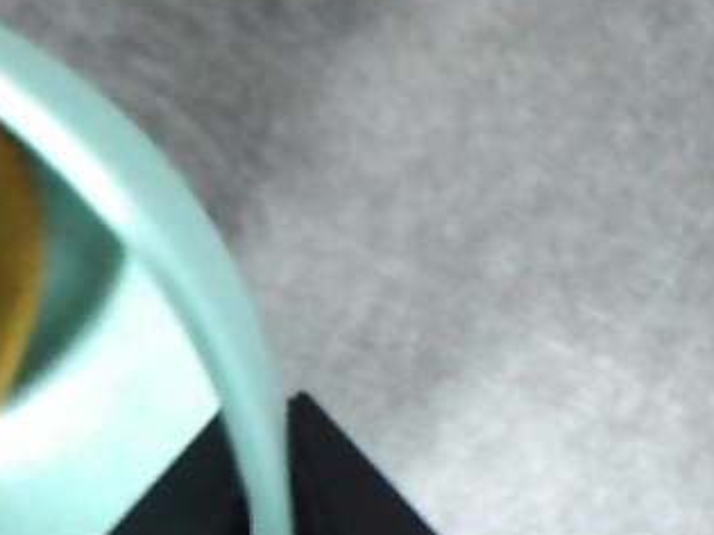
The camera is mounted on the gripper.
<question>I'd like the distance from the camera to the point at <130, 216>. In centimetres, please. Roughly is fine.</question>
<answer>approximately 8cm</answer>
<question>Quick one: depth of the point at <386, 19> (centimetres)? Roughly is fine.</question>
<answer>approximately 13cm</answer>
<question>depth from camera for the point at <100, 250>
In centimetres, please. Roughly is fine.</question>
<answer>approximately 14cm</answer>
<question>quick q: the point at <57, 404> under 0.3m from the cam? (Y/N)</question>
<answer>Y</answer>
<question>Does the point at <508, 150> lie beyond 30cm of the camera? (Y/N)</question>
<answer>N</answer>
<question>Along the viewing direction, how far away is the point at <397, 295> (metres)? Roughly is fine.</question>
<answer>approximately 0.14m</answer>
